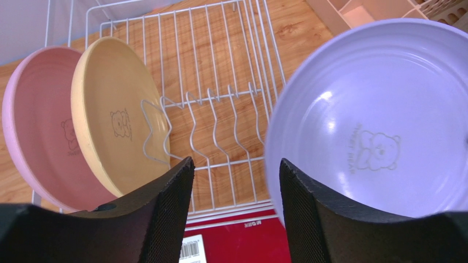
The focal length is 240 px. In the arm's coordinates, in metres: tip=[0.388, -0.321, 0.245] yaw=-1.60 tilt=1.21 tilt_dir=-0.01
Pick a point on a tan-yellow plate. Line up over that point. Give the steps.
Tan-yellow plate: pixel (115, 115)
Going straight down, the gripper lands at: (242, 194)
Gap right in the image: about -0.149 m
Gap up in the image: about 0.080 m
Image right, in the arm's axes = (cos(yaw), sin(yaw)) = (cos(-1.60), sin(-1.60)) = (-0.029, -1.000)
Image up, in the arm's axes = (-sin(yaw), cos(yaw)) = (1.000, -0.029)
Move = gap right * image right + gap up * image up = -0.149 * (-0.029, -1.000) + 0.080 * (1.000, -0.029) = (0.084, 0.147) m
Goal = tip + move = (0.388, -0.321) + (0.084, 0.147) = (0.472, -0.174) m
Distance to move = sqrt(0.084^2 + 0.147^2) = 0.169 m
Lined up already (within 0.02 m)? 0.169 >= 0.02, so no
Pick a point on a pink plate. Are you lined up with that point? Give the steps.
Pink plate: pixel (38, 126)
Going straight down, the gripper lands at: (242, 194)
Gap right in the image: about -0.200 m
Gap up in the image: about 0.050 m
Image right, in the arm's axes = (cos(yaw), sin(yaw)) = (cos(-1.60), sin(-1.60)) = (-0.029, -1.000)
Image up, in the arm's axes = (-sin(yaw), cos(yaw)) = (1.000, -0.029)
Move = gap right * image right + gap up * image up = -0.200 * (-0.029, -1.000) + 0.050 * (1.000, -0.029) = (0.056, 0.199) m
Goal = tip + move = (0.388, -0.321) + (0.056, 0.199) = (0.444, -0.122) m
Distance to move = sqrt(0.056^2 + 0.199^2) = 0.207 m
Lined up (within 0.02 m)? 0.207 >= 0.02, so no
